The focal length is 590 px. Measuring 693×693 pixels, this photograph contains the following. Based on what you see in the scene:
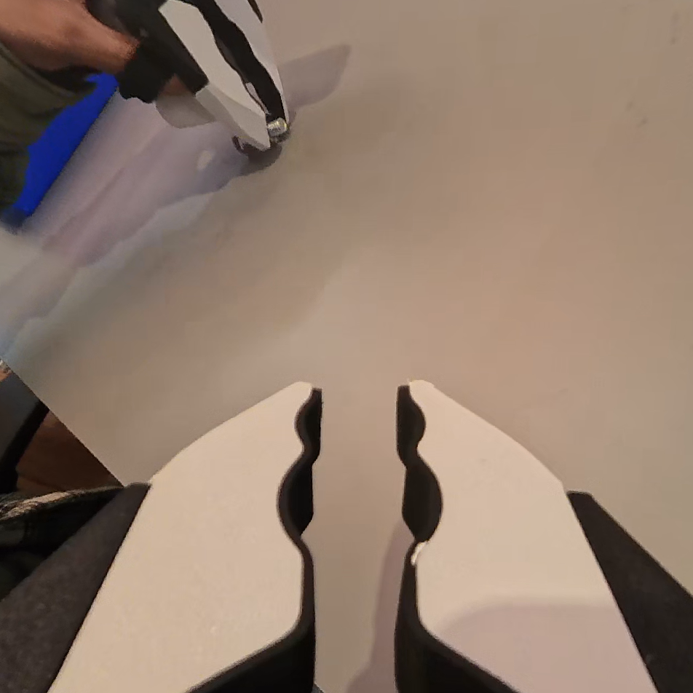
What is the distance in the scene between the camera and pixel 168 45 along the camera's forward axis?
1.139 feet

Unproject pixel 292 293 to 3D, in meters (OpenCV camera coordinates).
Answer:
(-0.030, -0.025, 0.336)

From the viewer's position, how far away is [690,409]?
195 millimetres

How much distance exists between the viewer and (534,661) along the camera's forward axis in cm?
6.3

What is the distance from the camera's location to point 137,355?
0.39 metres

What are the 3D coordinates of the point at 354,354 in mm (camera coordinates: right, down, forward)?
(4, 7, 290)

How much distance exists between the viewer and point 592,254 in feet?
0.81

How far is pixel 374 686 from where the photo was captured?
202 mm

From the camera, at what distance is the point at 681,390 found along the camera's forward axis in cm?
19.9

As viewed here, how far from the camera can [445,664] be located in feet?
0.21

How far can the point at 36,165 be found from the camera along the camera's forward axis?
589 mm

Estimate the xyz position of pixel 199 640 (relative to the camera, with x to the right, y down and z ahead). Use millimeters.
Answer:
(-17, 35, 65)
